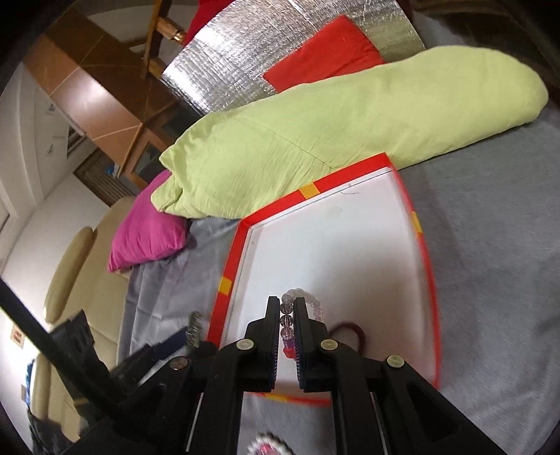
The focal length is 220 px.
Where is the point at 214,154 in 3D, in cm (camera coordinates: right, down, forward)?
(-12.8, -17.1, 35.6)

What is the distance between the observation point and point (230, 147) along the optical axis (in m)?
0.335

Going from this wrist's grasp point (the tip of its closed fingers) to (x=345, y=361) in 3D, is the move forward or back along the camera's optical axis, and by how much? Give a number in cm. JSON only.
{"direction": "back", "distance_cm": 6.4}

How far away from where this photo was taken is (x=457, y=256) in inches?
5.66

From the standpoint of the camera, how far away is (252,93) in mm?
728

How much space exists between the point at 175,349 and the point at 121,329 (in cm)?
59.0

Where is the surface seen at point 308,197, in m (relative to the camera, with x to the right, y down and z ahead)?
(0.037, -0.073, 0.313)

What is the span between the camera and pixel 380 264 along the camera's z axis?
190 millimetres

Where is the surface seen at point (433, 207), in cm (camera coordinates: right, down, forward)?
(15.8, -4.2, 18.4)

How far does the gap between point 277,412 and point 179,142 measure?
1.855 feet

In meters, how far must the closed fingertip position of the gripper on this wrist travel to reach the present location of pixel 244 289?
0.193

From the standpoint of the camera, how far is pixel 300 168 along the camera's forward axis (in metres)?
0.311

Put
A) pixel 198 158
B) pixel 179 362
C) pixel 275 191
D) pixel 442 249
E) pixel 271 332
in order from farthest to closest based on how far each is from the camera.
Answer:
pixel 198 158 > pixel 275 191 > pixel 442 249 > pixel 271 332 > pixel 179 362

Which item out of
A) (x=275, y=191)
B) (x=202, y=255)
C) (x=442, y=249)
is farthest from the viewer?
(x=202, y=255)

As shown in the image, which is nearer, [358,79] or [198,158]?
[358,79]

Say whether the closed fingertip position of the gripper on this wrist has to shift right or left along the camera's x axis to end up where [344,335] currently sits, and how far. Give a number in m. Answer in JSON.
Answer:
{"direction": "right", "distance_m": 0.052}

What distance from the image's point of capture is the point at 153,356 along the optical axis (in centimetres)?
18.5

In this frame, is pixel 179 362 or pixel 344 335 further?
pixel 344 335

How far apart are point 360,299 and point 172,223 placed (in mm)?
529

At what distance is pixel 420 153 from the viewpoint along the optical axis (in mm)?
214

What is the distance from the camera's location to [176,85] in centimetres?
69.3

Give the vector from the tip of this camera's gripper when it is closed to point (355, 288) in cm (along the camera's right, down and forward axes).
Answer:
(6.7, 0.3, 6.4)

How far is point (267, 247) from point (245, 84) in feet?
2.558

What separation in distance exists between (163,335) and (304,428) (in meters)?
0.409

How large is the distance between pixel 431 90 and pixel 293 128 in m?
0.206

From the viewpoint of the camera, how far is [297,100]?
276mm

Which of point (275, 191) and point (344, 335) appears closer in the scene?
point (344, 335)
